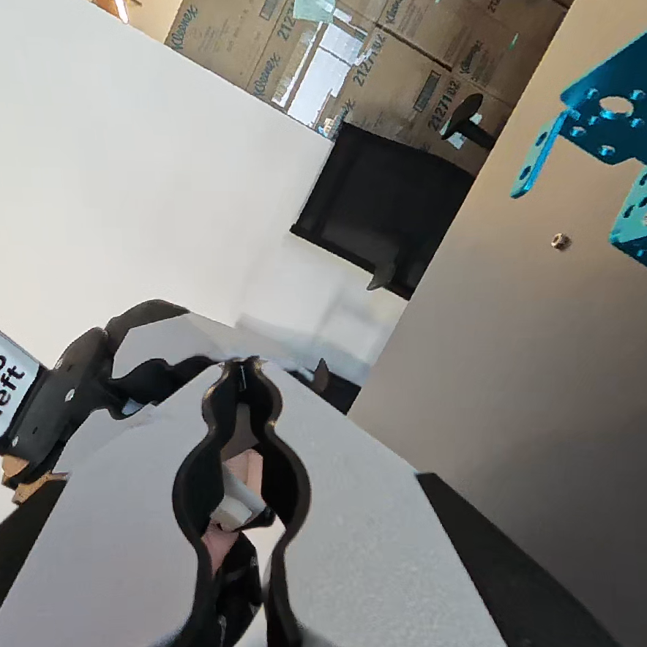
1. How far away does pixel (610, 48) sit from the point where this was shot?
0.31 m
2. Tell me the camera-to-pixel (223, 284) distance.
2.34 m
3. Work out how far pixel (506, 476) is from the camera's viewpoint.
0.20 m
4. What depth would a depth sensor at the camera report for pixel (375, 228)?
2.30 m
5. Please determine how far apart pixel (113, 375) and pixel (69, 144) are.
2.28 m
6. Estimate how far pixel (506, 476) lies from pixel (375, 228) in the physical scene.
2.13 m
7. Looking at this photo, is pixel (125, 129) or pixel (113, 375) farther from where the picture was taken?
pixel (125, 129)
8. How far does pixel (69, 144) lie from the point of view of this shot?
2.20 m
